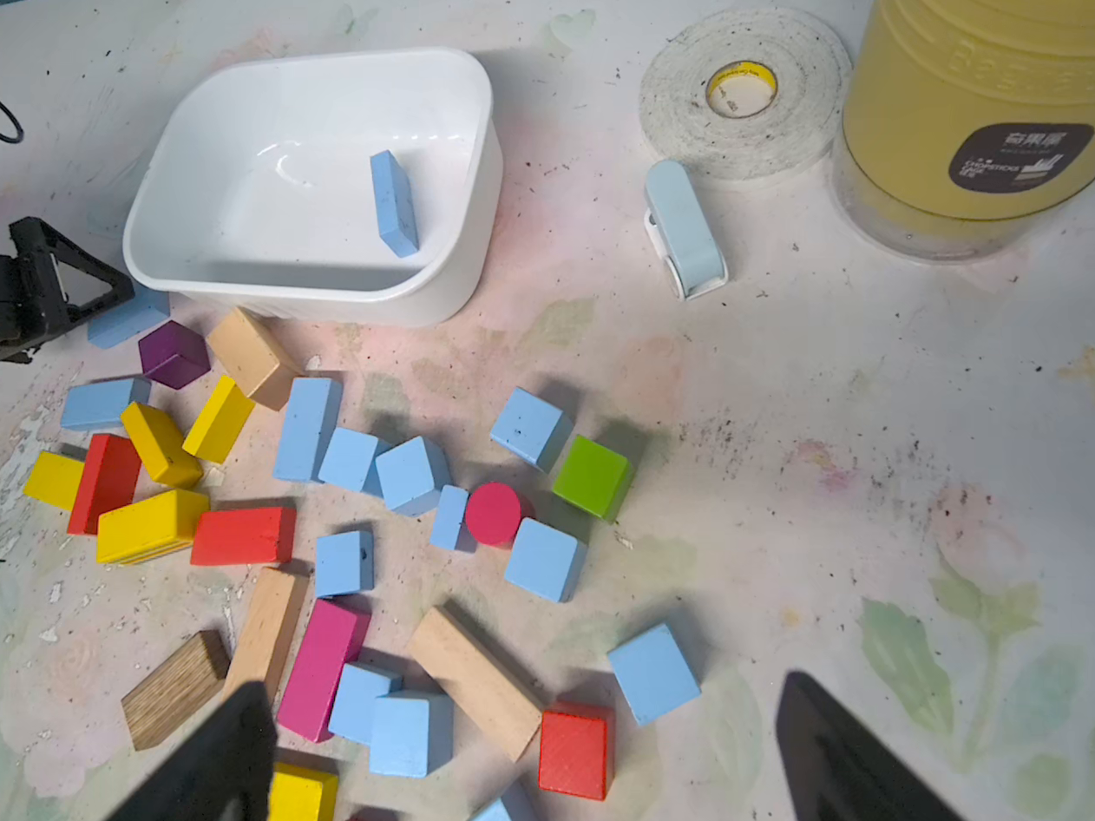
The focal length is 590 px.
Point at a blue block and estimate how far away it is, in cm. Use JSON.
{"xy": [650, 666], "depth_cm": 25.7}
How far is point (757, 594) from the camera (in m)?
0.281
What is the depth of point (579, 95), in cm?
40.9
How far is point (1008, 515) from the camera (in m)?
0.264
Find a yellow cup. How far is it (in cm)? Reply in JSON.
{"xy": [1014, 74], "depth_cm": 20.0}
